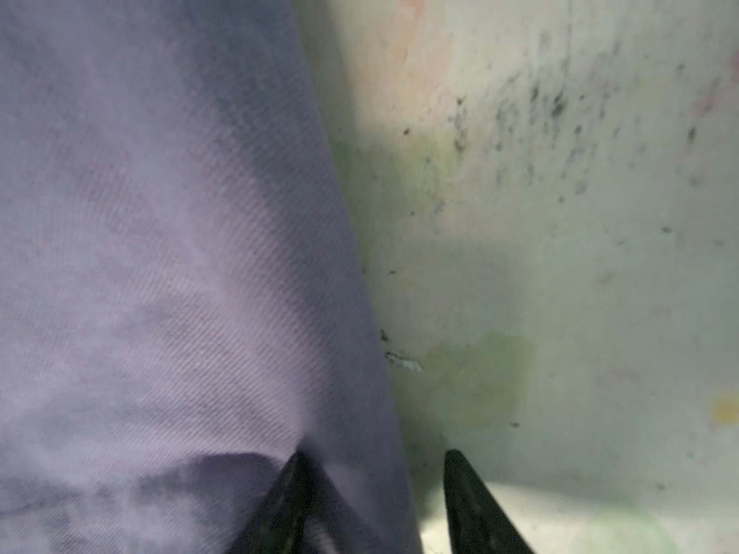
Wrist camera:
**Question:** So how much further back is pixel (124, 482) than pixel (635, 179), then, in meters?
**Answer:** 0.023m

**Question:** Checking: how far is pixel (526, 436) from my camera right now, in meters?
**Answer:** 0.091m

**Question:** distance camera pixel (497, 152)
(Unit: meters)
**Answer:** 0.081m

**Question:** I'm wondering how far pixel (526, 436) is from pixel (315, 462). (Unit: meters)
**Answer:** 0.062m

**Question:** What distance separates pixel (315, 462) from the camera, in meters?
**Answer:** 0.090m

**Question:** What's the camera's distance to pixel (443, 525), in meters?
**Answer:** 0.102m

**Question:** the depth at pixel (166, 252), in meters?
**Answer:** 0.080m

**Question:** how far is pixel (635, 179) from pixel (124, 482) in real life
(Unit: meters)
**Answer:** 0.166m

